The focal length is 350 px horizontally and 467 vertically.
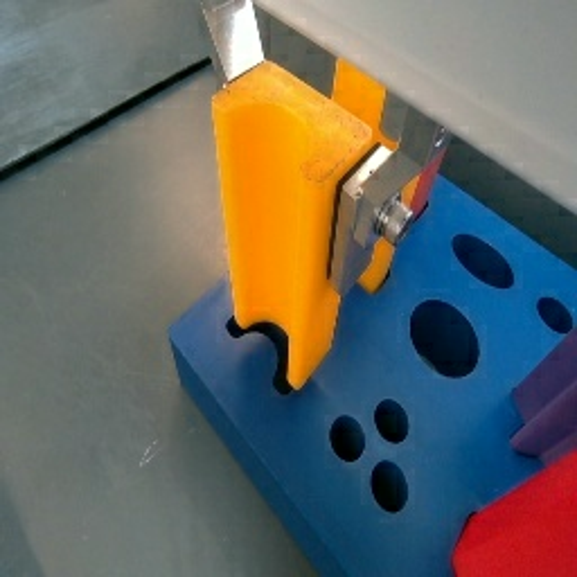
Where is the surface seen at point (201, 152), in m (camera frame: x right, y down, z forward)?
(-0.084, -0.107, 0.368)

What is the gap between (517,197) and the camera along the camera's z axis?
311 mm

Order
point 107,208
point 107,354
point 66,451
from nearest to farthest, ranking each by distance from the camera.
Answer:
point 66,451 < point 107,354 < point 107,208

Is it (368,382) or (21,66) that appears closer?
(368,382)

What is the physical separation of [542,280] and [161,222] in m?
0.304

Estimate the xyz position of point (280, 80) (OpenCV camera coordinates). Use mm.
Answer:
(0, -58, 130)

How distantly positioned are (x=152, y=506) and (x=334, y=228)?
17.1 cm

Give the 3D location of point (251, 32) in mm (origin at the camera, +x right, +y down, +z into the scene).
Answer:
(-11, -71, 129)

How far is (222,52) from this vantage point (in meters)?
0.125

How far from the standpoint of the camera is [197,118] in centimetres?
39.6

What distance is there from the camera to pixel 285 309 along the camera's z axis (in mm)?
181

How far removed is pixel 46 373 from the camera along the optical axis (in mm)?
244

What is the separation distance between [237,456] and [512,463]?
152 millimetres

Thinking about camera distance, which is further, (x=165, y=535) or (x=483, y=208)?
(x=483, y=208)

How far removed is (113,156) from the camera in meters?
0.357

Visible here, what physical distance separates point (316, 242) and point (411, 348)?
0.387 ft

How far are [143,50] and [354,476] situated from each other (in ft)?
1.345

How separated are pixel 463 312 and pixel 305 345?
0.417 ft

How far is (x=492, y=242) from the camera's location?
260 mm

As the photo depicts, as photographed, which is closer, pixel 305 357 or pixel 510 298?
pixel 305 357

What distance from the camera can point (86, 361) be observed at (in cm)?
25.0

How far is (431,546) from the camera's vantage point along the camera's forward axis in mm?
162

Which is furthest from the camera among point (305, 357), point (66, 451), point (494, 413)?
point (66, 451)
